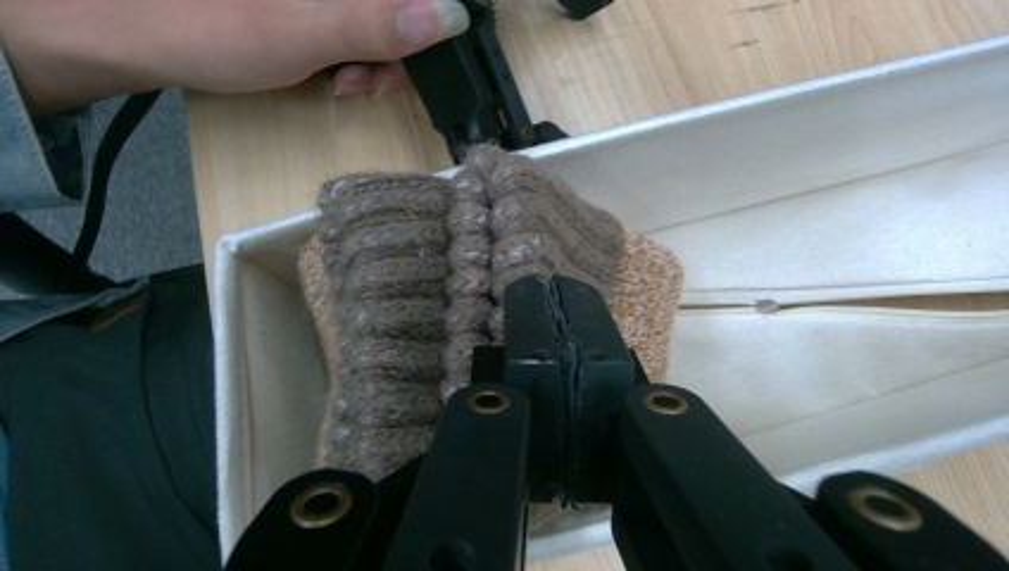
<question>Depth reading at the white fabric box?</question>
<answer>Approximately 23.9cm</answer>
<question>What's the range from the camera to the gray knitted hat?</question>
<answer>Approximately 13.4cm</answer>
